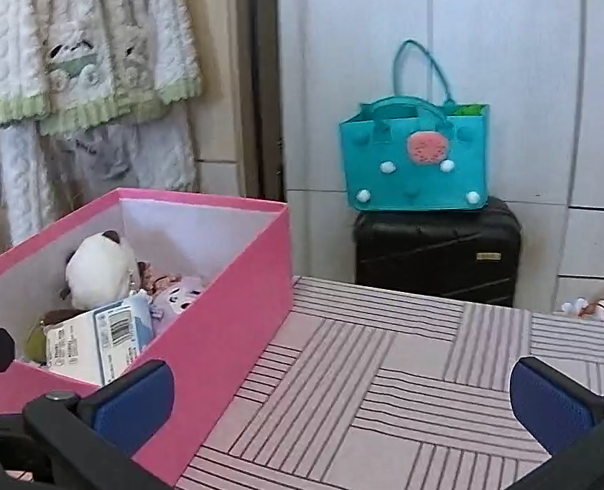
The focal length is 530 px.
<question>If I'm looking through this camera, how far away is the teal felt bag near (413, 155), in cm?</question>
<answer>Roughly 104 centimetres</answer>
<question>If I'm looking through this camera, how far away is the point at (463, 419), in cm?</question>
<answer>Roughly 38 centimetres</answer>
<question>If I'm looking through this camera, how far away is the black suitcase near (437, 250), in cm?</question>
<answer>Roughly 107 centimetres</answer>
